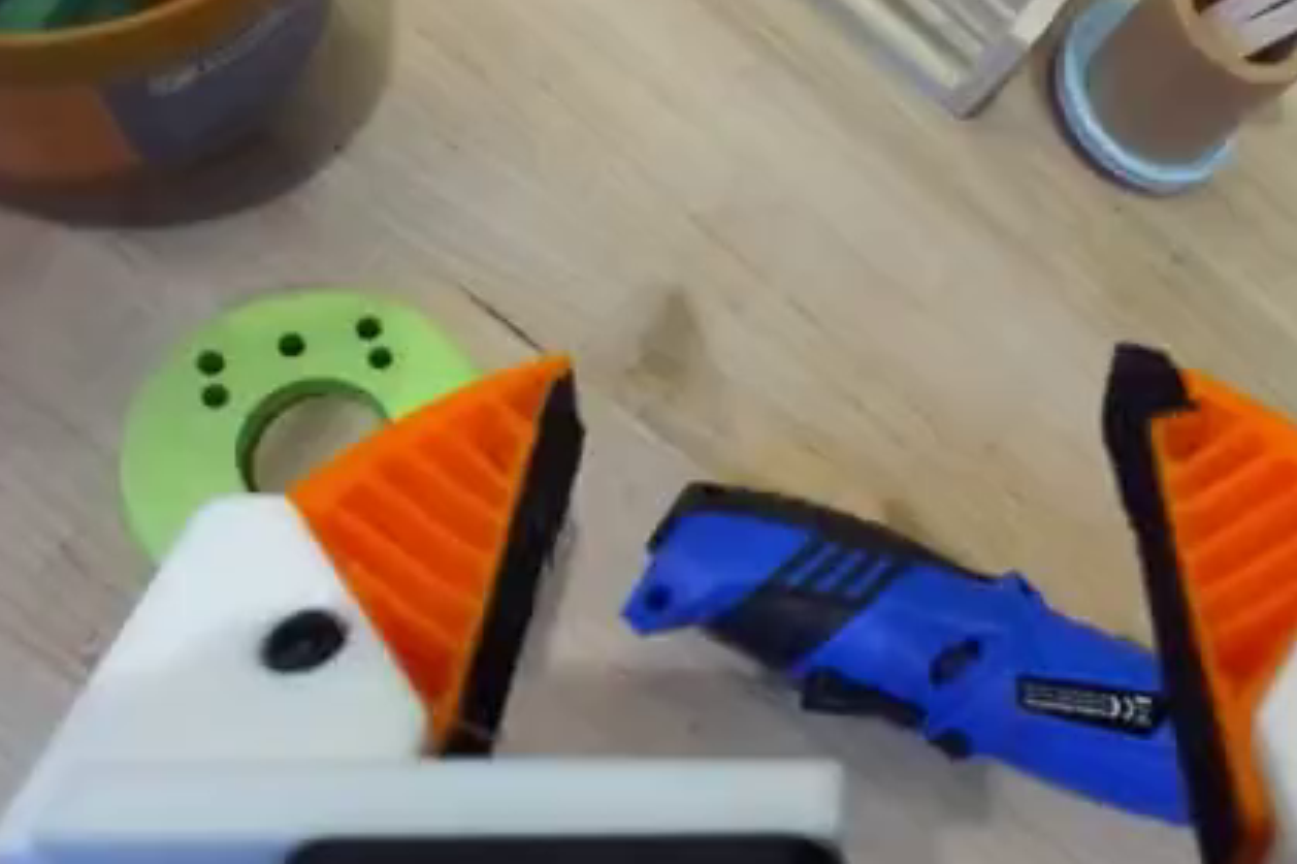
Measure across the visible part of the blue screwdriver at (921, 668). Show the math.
Real size ≈ 4.6 cm
Edge pixels: (903, 724), (956, 566)
Apparent size = sqrt((956 - 903)^2 + (724 - 566)^2) = 167 px
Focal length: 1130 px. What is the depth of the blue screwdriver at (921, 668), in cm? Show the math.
Distance = focal length * real size / apparent size = 1130 * 4.6 / 167 = 31.1 cm
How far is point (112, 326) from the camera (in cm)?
29.7
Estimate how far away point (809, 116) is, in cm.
39.1
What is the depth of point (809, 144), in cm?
38.8
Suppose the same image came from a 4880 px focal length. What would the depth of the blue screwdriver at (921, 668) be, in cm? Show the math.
Distance = focal length * real size / apparent size = 4880 * 4.6 / 167 = 134.4 cm
